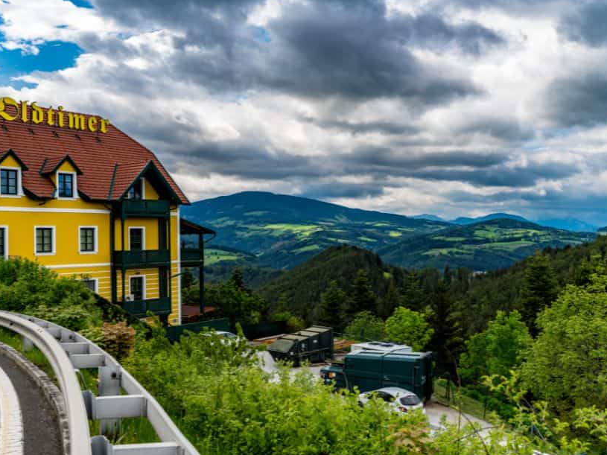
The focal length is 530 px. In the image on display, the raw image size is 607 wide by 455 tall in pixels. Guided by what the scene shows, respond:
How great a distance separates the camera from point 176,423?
6466 mm

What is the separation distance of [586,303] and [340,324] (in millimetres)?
38155

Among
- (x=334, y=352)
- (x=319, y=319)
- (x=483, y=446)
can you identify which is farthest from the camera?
(x=319, y=319)

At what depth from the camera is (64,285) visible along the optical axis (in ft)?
54.9

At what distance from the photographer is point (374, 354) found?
28.5 m

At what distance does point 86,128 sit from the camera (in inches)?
1372

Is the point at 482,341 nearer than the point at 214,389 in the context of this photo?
No

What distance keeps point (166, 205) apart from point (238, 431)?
29.1 m

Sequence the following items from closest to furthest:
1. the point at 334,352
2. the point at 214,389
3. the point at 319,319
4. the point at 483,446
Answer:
the point at 483,446 < the point at 214,389 < the point at 334,352 < the point at 319,319

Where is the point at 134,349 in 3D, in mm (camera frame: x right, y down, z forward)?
(-3501, 2527, 10860)

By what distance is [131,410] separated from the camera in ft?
15.3

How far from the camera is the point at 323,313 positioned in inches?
2709

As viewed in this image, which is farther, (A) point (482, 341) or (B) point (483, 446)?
(A) point (482, 341)

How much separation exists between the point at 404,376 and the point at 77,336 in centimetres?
2164

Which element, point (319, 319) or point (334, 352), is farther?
point (319, 319)

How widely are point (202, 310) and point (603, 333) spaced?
2485cm

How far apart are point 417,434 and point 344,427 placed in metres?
0.92

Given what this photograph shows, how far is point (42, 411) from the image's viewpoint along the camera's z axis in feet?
21.0

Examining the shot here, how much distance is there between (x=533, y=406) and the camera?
7007 millimetres

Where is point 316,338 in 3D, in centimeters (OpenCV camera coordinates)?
(89, 752, 3606)

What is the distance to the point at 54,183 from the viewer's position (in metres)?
29.8

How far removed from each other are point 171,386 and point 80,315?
761cm

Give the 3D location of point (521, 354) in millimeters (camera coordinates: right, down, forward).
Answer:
(15079, 8817, 37406)
